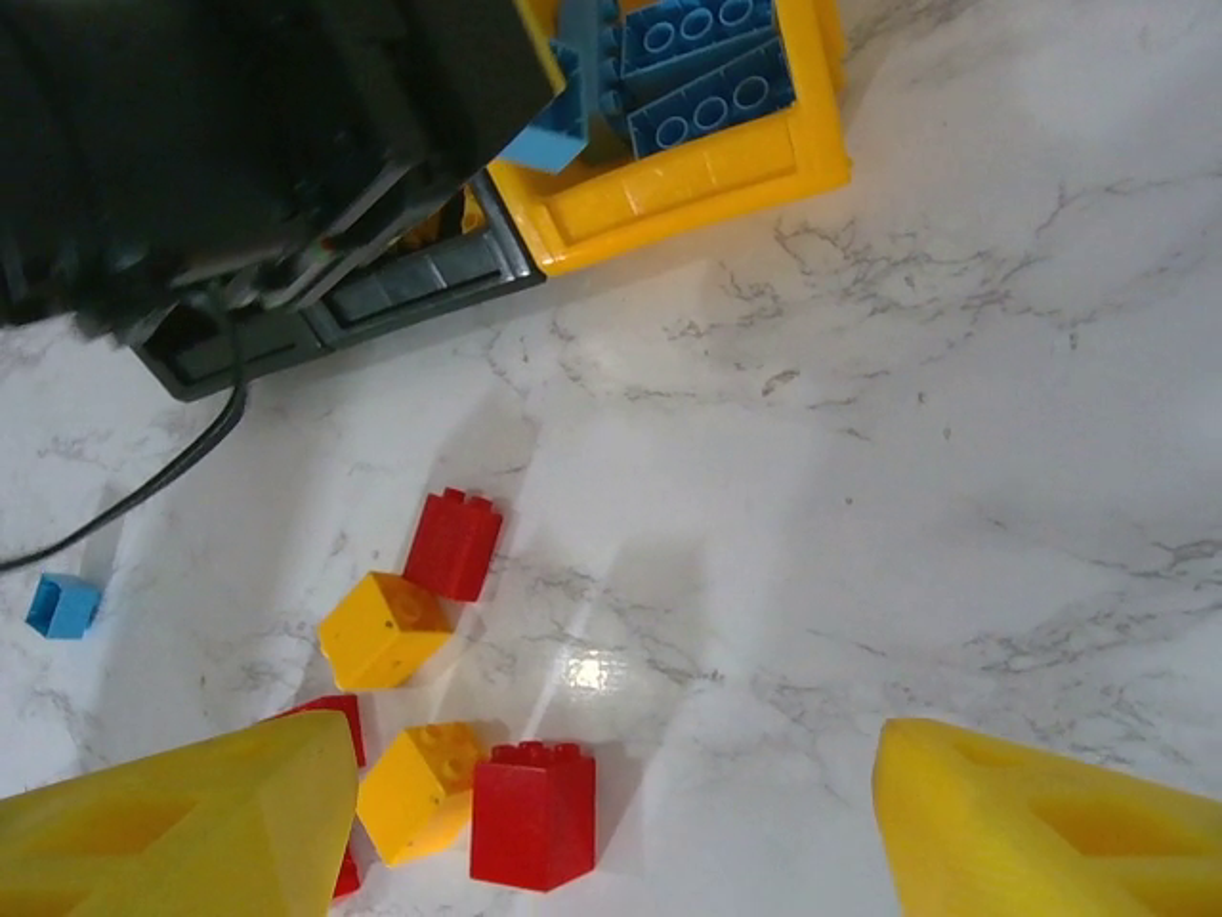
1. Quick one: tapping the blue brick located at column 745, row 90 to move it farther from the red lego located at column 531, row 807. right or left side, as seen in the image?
left
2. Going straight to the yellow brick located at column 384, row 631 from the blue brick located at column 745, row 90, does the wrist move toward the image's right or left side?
left
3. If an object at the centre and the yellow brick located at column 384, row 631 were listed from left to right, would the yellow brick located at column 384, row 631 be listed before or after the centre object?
before
